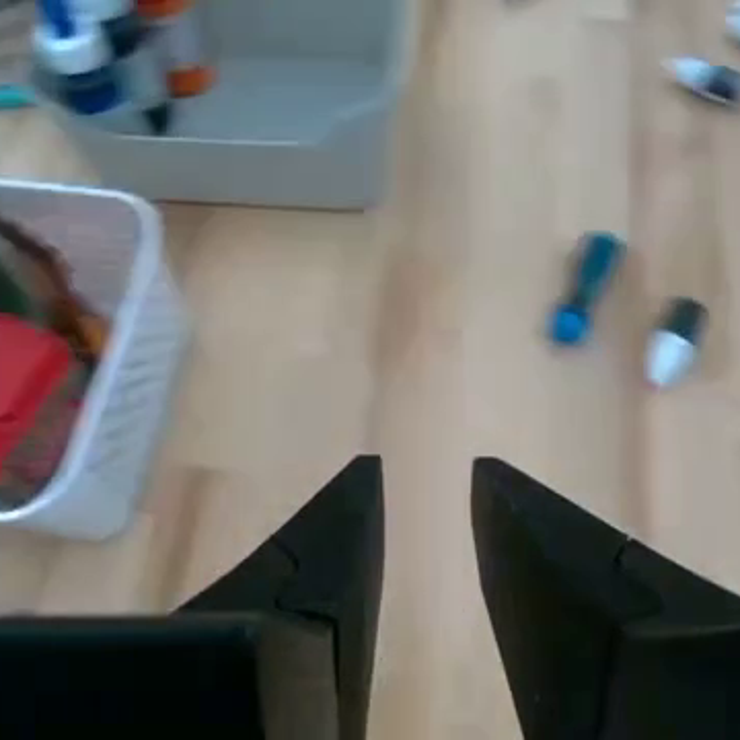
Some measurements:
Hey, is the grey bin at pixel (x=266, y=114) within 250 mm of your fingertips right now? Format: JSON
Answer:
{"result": false}
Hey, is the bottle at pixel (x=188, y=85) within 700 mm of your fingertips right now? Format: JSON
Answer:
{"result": true}
